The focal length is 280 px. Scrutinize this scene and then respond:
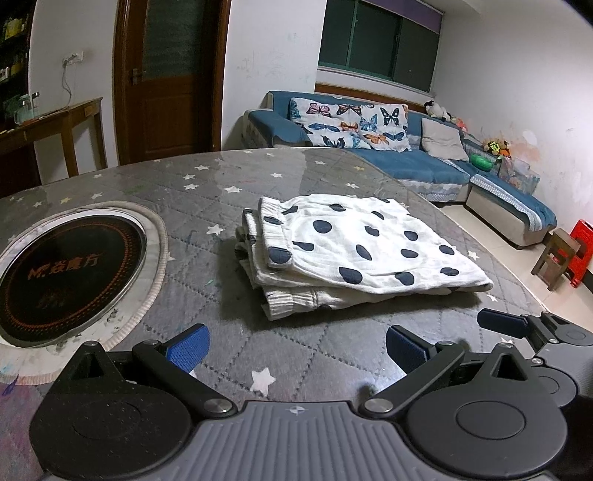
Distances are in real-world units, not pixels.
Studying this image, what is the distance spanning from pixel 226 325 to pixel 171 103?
2.35 m

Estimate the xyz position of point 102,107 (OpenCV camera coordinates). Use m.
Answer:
(-1.490, -1.169, 1.450)

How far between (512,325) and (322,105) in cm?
215.7

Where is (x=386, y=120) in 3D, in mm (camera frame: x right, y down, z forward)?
(766, -1234, 2122)

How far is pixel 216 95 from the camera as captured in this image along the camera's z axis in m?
1.77

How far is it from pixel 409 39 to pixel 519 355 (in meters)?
3.89

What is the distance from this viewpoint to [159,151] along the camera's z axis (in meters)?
2.05

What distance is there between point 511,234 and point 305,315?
235.3 centimetres

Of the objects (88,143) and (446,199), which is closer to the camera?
(88,143)

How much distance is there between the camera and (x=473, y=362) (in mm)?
81

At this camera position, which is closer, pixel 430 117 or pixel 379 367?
pixel 379 367

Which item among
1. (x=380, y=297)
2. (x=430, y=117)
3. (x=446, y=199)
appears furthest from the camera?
(x=430, y=117)

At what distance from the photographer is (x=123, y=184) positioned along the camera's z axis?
1.346 feet

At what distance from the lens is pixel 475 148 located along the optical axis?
7.927 ft

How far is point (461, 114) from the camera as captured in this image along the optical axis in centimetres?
260.6

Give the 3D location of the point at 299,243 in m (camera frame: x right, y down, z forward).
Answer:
(0.001, -0.016, 0.247)

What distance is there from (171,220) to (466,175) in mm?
2490

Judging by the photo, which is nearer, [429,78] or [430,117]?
[430,117]

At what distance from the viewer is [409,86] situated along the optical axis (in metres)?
2.75

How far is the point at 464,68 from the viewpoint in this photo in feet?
7.60

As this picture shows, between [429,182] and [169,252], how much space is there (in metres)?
2.09

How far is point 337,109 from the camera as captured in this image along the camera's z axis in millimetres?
1958

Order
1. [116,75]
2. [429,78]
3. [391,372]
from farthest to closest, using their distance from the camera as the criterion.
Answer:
[429,78], [116,75], [391,372]
